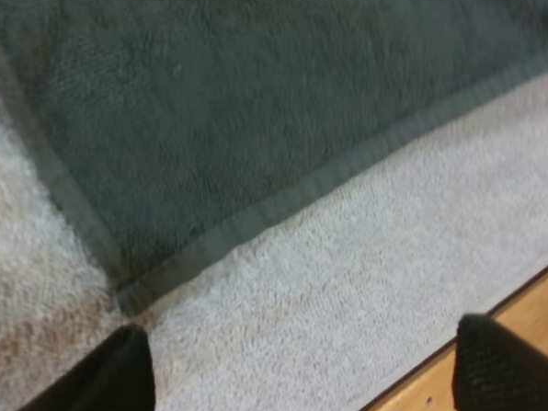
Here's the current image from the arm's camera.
Q: Which of pixel (445, 346) and pixel (218, 51) is the camera farther from?
A: Pixel (445, 346)
Q: how far away is pixel (138, 200) from the camera in this shot
Roughly is fine.
A: Around 21 cm
Q: What's the distance from my viewpoint to pixel (508, 353)? Roughly is fine.
A: Around 8 cm
Q: Out of pixel (432, 58) and pixel (269, 98), which one is the farther away?
A: Pixel (432, 58)
Q: What depth does the camera see pixel (123, 157) at? Roughly is fine.
A: Around 21 cm
Q: Report the point-to-point distance between pixel (123, 157) and pixel (432, 58). Roughly is fine.
A: Around 17 cm
